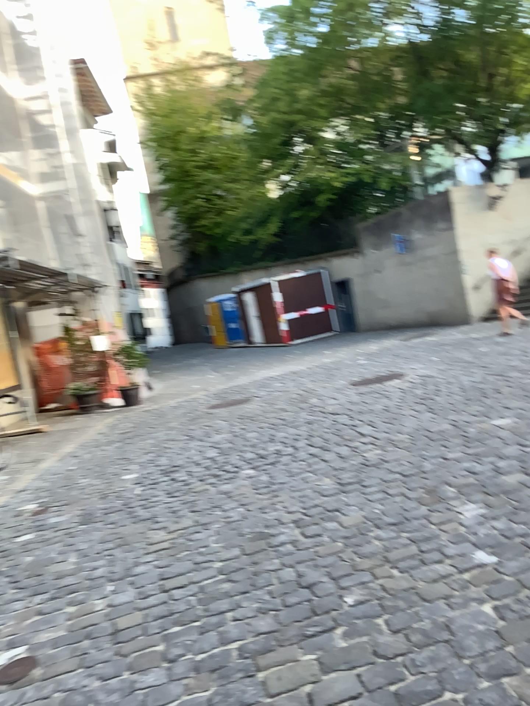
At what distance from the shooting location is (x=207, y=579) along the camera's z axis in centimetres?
294

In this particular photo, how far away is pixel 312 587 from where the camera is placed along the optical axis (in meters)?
2.61

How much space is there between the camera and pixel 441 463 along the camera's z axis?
383 centimetres

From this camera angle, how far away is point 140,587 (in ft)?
9.88

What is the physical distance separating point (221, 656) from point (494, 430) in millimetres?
2762

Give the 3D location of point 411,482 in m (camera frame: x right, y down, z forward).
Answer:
(0.91, 0.85, 3.61)

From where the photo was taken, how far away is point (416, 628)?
7.05ft

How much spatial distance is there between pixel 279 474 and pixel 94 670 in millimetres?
2182

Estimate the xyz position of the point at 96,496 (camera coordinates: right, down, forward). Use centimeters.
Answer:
(-138, 125, 483)

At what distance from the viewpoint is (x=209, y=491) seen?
14.2 feet

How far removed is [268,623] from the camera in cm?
241

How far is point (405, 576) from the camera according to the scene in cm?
252

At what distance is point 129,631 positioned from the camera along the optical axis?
8.55ft

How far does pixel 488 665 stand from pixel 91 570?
89.6 inches

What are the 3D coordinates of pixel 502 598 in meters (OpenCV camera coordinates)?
(0.90, 0.96, 2.21)
